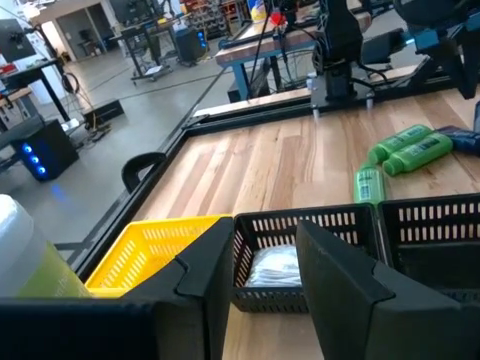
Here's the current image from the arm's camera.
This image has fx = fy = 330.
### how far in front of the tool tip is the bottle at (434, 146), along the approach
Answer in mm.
Close to 334 mm.

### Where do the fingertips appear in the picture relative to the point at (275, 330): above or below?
In the picture, the fingertips are above the point at (275, 330).

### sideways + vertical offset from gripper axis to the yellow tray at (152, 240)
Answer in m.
Move 0.124 m to the left and 0.162 m down.

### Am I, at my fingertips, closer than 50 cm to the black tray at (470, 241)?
Yes.

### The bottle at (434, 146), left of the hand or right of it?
Right, that's it.

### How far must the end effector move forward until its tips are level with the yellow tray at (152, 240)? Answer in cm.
About 27.9 cm along the axis.

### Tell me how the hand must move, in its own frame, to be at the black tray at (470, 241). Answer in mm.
Using the gripper's own axes, the move from the fingertips to the black tray at (470, 241) is 221 mm to the right, 108 mm down and 184 mm forward.

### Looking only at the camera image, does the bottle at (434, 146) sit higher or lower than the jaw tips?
The bottle at (434, 146) is higher in the camera image.

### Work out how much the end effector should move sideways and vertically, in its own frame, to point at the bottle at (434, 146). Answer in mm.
The in-plane displacement from the gripper axis to the bottle at (434, 146) amounts to 257 mm to the right and 48 mm down.

